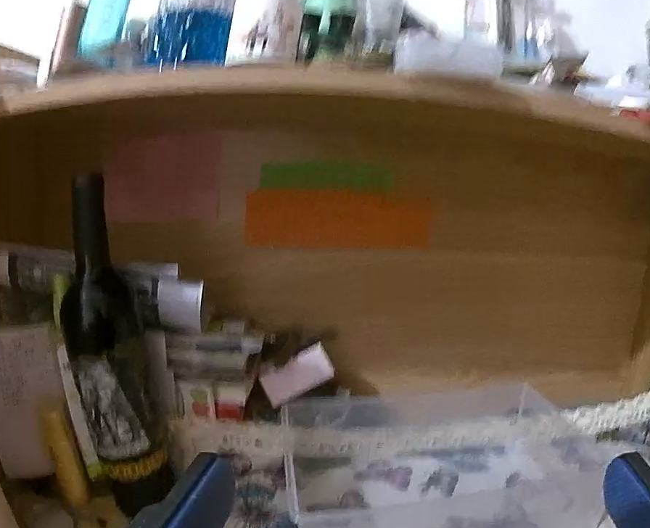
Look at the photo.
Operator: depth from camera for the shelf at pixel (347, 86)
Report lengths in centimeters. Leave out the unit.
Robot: 25.4
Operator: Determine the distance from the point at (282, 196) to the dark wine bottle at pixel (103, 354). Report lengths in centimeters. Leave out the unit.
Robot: 25.3
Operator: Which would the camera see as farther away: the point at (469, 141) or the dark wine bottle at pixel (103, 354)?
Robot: point at (469, 141)
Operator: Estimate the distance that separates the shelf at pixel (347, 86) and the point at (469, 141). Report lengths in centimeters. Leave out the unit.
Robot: 26.2
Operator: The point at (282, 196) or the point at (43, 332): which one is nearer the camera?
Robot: point at (43, 332)
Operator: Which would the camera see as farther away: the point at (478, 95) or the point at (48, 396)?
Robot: point at (48, 396)
